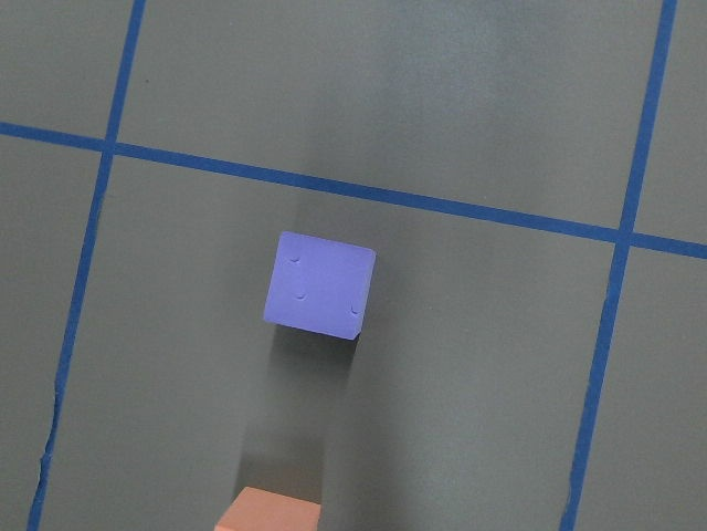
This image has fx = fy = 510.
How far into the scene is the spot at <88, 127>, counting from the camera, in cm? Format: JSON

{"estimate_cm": 40.3}

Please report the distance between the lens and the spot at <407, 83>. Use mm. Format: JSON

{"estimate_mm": 376}

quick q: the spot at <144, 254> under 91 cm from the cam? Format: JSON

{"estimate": true}

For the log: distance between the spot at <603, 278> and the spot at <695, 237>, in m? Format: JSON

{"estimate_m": 0.068}

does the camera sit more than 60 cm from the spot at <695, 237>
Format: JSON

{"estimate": false}

